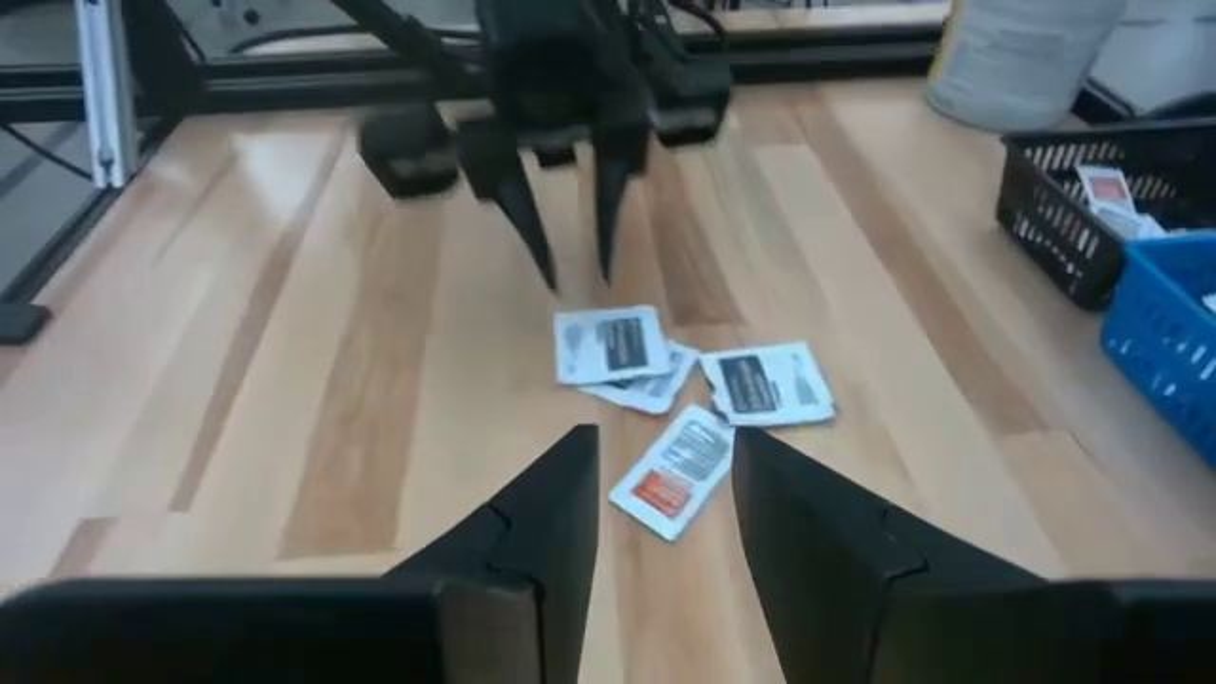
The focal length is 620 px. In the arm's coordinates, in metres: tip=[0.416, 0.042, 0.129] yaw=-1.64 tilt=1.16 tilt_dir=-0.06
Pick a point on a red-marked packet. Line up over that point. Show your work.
Red-marked packet: pixel (673, 472)
Where the gripper would land: below the picture
Error right in the picture ~ 0.013 m
Error up in the picture ~ 0.088 m
Picture right, in the arm's axes = (cos(yaw), sin(yaw)) = (cos(-1.64), sin(-1.64)) = (-0.069, -0.998)
Picture up, in the arm's axes = (-sin(yaw), cos(yaw)) = (0.998, -0.069)
Move = error right * picture right + error up * picture up = 0.013 * (-0.069, -0.998) + 0.088 * (0.998, -0.069) = (0.087, -0.019) m
Goal = tip + move = (0.416, 0.042) + (0.087, -0.019) = (0.503, 0.023) m
Distance to move = sqrt(0.087**2 + (-0.019)**2) = 0.089 m
Lined up already (within 0.02 m)? 0.089 >= 0.02, so no
